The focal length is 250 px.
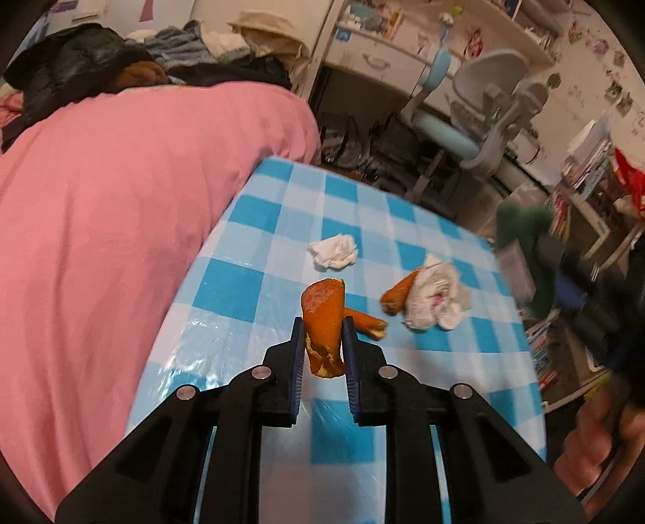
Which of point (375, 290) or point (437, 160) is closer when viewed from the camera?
point (375, 290)

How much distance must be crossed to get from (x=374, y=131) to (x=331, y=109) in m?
0.326

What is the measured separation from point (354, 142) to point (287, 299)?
134.7cm

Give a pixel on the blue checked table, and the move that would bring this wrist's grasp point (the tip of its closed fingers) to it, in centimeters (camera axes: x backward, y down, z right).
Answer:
[258, 217], offset (-15.4, -8.8, -7.4)

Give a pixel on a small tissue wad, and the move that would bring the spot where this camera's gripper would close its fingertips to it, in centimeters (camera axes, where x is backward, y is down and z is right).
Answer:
[334, 250], offset (-14.3, -4.7, 1.5)

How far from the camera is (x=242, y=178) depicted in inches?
12.36

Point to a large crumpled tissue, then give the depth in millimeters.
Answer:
[433, 296], 250 millimeters

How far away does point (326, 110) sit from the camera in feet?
4.660

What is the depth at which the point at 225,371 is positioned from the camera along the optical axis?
16.7 centimetres

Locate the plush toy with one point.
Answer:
(524, 229)

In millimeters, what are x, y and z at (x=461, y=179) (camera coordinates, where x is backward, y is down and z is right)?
(-1123, -444, 752)

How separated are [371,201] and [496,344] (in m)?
0.296

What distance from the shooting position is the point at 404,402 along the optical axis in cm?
6.0

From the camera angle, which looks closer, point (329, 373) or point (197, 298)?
point (329, 373)

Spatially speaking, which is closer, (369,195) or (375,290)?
(375,290)

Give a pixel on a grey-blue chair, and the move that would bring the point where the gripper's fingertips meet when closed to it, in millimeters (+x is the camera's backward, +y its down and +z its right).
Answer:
(483, 113), offset (-474, -551, 564)

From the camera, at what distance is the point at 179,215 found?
0.222m

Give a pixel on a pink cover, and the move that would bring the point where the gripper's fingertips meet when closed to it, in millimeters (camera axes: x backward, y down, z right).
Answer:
(112,209), offset (-38, -84, -195)

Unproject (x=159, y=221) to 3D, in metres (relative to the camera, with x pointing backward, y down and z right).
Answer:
(-0.202, -0.039, -0.156)

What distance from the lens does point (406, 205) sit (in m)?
0.426

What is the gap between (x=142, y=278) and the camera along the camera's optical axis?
0.173 m

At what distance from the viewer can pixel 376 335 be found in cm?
22.8

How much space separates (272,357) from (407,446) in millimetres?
58
